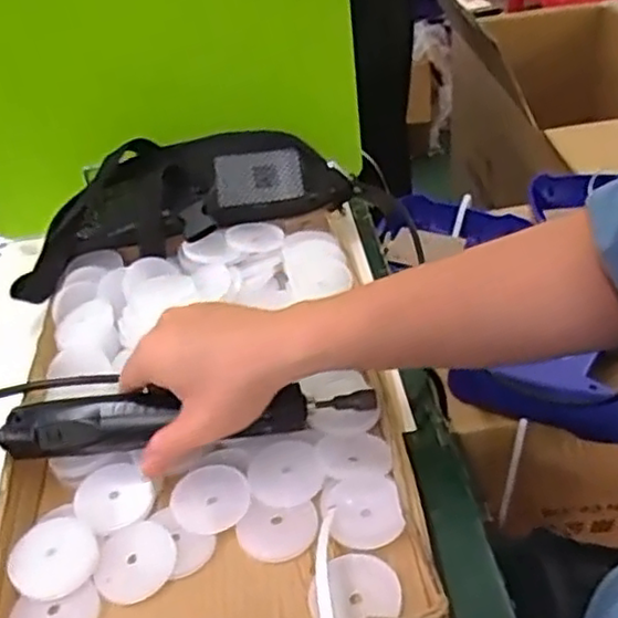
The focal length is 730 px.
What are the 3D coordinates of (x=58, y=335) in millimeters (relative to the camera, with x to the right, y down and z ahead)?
(-205, 22, 593)

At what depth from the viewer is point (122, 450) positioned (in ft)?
1.613

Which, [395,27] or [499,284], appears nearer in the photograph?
[499,284]

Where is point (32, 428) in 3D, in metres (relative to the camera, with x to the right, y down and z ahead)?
(-0.182, 0.079, 0.477)

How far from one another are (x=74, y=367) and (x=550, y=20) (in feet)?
5.970

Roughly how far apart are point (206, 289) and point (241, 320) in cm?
16.7

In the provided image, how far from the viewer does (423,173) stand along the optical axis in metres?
2.237

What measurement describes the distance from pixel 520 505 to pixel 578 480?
0.059 metres

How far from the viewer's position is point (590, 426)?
63.5 centimetres

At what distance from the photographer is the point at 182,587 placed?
1.418 feet

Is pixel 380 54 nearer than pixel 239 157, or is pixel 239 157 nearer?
pixel 239 157

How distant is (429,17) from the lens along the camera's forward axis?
2.273m

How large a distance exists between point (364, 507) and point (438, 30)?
6.960ft

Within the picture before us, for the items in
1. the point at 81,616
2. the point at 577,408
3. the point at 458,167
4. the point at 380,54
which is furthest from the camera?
the point at 458,167

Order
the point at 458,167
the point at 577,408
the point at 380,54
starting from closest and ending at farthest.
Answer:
1. the point at 577,408
2. the point at 380,54
3. the point at 458,167

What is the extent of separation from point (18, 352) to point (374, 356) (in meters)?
0.362

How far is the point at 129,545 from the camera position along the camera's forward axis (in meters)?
0.450

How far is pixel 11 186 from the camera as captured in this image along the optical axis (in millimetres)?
808

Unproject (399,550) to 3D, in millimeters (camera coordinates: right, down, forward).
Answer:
(53, 142, 428)

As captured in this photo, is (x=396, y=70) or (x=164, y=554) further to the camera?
(x=396, y=70)

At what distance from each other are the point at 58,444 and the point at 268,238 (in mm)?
266

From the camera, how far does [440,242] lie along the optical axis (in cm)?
85.0

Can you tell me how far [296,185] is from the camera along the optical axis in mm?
677
